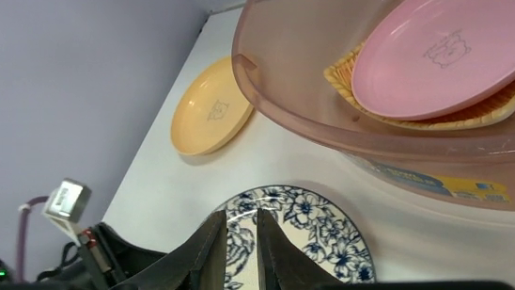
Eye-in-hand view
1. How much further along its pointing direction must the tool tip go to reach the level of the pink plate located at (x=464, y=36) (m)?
0.234
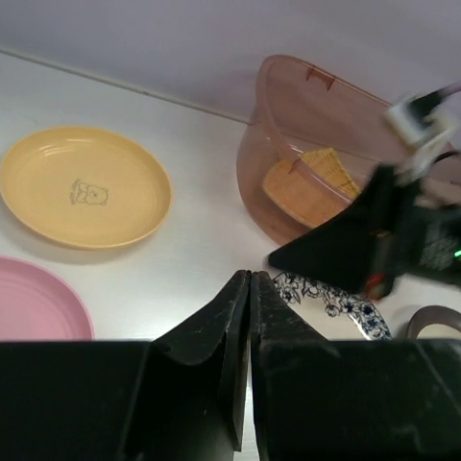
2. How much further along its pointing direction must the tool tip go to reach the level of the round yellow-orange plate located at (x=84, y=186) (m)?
0.266
